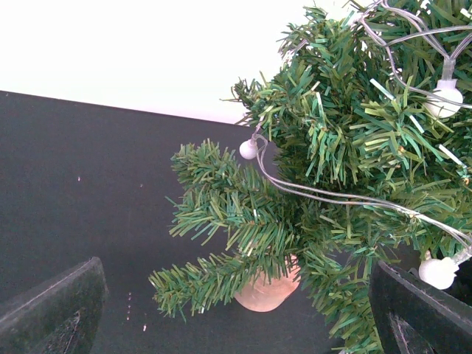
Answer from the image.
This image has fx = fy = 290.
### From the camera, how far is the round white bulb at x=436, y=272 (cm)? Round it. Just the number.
15

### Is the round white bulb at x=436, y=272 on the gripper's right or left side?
right

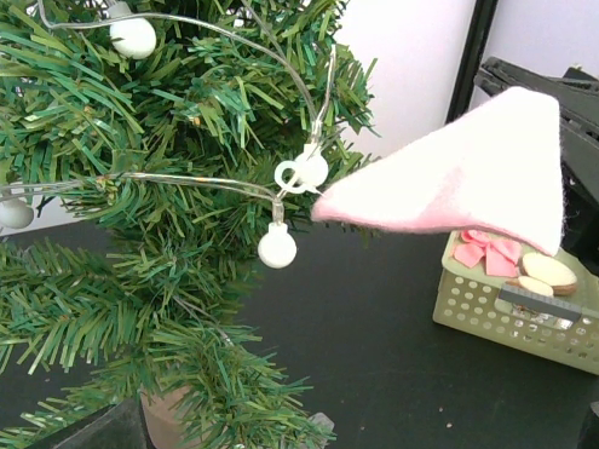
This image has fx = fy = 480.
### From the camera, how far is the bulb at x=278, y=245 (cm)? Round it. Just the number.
19

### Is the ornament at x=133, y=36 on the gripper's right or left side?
left

